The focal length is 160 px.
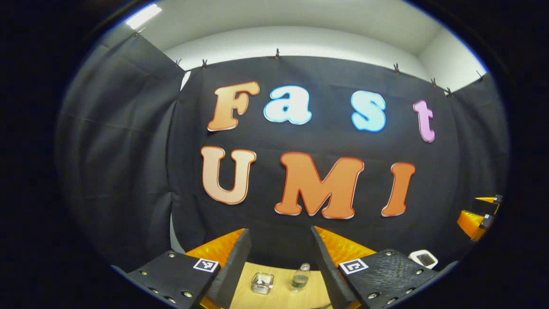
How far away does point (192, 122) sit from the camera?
75.6 centimetres

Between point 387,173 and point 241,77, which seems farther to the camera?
point 241,77

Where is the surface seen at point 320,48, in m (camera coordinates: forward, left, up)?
(0.729, -0.289, 0.779)

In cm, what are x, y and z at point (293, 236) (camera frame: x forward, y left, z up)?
(56.4, -7.7, -40.3)

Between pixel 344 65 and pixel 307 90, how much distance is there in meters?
0.309

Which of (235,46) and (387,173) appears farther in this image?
(235,46)

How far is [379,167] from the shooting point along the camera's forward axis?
52.3 cm

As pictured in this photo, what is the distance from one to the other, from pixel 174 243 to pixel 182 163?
0.575 m

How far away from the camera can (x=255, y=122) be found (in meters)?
0.667

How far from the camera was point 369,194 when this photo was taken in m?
0.518

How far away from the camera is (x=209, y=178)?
68.3cm

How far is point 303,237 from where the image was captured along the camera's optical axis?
0.557 meters

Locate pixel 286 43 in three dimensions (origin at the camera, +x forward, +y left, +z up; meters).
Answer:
(0.804, -0.075, 0.890)

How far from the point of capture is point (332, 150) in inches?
22.66

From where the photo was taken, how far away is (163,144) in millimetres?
704

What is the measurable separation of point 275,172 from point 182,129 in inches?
24.05

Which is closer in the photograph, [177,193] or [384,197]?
[384,197]

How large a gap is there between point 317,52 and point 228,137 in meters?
0.795

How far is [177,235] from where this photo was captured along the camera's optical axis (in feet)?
2.147

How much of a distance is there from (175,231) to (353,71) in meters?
1.439

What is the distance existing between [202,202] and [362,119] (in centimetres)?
88.3
